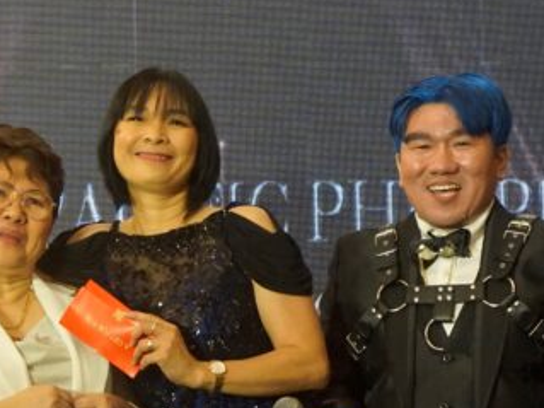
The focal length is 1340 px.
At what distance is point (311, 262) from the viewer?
4.70 metres

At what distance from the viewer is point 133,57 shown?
473 centimetres

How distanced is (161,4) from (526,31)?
4.27ft

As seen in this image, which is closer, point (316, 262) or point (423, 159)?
point (423, 159)

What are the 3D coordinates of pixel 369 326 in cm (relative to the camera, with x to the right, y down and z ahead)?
(19, 24, 259)

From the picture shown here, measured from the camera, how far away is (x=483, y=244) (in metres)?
2.58

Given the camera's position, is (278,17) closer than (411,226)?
No

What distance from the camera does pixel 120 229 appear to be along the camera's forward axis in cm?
263

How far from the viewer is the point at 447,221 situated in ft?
8.47

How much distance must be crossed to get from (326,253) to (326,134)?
421 mm

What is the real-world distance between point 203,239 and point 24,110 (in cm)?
232

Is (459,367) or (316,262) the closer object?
(459,367)

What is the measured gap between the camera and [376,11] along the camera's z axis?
4.79 metres

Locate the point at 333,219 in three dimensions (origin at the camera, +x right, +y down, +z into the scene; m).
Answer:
(0.22, 0.05, 4.72)

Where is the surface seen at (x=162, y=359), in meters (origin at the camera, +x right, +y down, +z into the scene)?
(-0.19, 0.27, 2.31)

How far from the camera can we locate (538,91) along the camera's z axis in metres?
4.79

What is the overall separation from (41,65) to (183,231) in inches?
91.6

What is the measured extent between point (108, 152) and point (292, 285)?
457 mm

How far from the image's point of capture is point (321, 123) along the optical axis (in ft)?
15.6

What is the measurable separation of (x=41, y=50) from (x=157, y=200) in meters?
2.30

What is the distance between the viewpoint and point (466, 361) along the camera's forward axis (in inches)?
98.3
